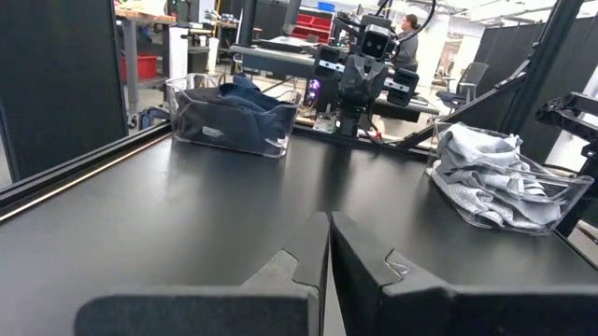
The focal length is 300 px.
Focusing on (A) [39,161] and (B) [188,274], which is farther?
(A) [39,161]

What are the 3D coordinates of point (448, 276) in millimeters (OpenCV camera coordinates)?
(179, 127, 367)

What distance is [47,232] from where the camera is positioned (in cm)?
33.0

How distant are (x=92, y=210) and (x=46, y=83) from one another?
1602 millimetres

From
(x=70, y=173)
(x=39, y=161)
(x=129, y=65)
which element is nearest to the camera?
(x=70, y=173)

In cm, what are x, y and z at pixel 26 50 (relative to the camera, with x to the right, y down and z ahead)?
(-127.3, -56.5, 139.1)

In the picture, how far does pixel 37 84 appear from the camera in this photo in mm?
1476

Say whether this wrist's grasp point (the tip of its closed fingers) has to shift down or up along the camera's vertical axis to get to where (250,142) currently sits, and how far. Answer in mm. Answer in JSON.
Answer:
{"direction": "up", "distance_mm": 80}

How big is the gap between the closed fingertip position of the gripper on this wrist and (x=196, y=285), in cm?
23.7

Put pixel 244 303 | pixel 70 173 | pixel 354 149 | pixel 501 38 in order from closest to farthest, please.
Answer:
pixel 244 303 < pixel 70 173 < pixel 354 149 < pixel 501 38

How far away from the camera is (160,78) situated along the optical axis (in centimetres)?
350.5

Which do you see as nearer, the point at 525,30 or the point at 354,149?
the point at 354,149

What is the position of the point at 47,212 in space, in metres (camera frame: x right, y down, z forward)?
(-0.308, 0.048, 0.363)

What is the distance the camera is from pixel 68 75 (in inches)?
62.50

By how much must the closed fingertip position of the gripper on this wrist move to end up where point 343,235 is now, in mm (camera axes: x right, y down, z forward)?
(2, -1, -25)

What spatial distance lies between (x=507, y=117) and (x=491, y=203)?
291 millimetres

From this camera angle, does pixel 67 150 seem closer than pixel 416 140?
No

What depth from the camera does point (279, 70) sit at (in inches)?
43.87

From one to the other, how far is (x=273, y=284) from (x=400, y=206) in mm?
487

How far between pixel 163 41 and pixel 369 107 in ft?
11.434

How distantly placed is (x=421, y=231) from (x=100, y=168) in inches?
19.94

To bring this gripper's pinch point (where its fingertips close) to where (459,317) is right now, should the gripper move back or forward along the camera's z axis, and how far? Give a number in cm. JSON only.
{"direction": "back", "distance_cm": 7.5}

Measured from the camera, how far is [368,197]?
52.9cm

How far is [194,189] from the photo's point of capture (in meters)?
0.463

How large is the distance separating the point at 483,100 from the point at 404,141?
0.665 ft

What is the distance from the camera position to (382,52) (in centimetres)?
54.7

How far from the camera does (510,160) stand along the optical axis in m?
0.500
